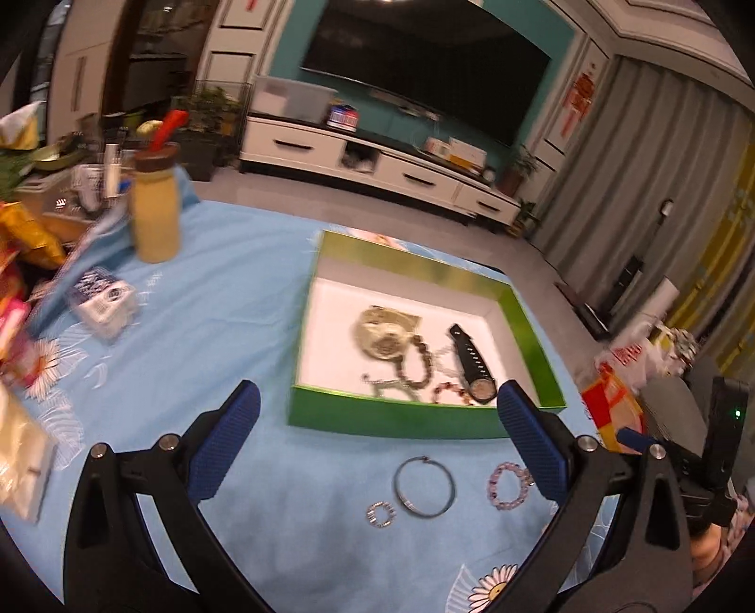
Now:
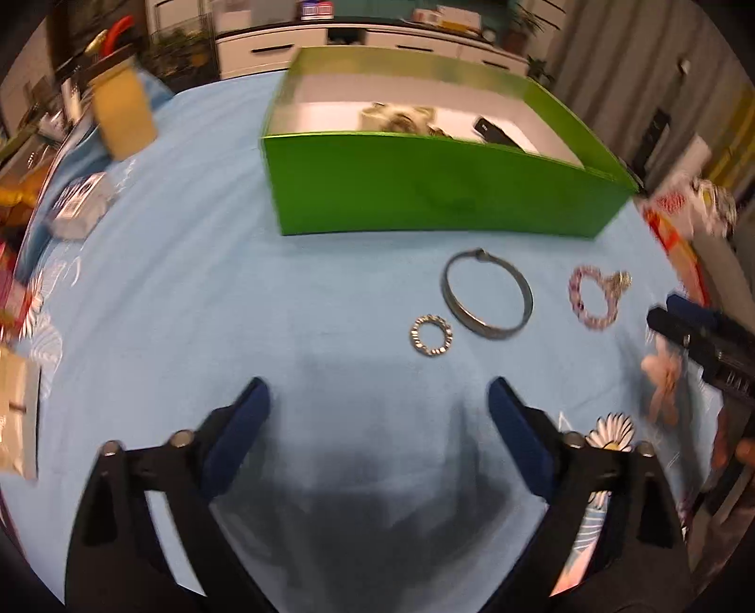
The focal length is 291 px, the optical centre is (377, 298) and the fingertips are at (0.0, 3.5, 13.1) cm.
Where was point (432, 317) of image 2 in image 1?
[383, 503]
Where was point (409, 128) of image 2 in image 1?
[395, 345]
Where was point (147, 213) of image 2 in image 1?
[171, 354]
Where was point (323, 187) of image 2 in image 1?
[327, 413]
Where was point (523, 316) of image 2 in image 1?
[446, 505]
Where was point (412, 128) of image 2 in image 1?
[397, 346]
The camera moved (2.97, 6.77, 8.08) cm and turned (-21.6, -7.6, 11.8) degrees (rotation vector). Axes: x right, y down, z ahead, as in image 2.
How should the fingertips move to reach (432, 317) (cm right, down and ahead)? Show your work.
In image 1: (383, 503)
Lens distortion: too large to triangulate
Estimated depth ~ 15.5 cm
Right of the camera = (x - centre x) * depth / focal length = (432 - 377) * 15.5 / 291 = 2.9 cm
Down from the camera = (y - centre y) * depth / focal length = (317 - 298) * 15.5 / 291 = 1.0 cm
From the fingertips = (right, down, depth) - fingertips = (2.9, 1.0, 15.5) - (0.0, 3.5, 13.1) = (2.9, -2.5, 2.4) cm
Between the fingers? no
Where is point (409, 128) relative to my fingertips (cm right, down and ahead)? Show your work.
In image 1: (395, 345)
Lens distortion: too large to triangulate
Estimated depth ~ 20.7 cm
Right of the camera ~ 2.7 cm
Down from the camera ~ -14.0 cm
From the fingertips = (right, down, depth) - fingertips = (2.7, -14.0, 20.7) - (0.0, 3.5, 13.1) = (2.7, -17.5, 7.6) cm
Between the fingers? no
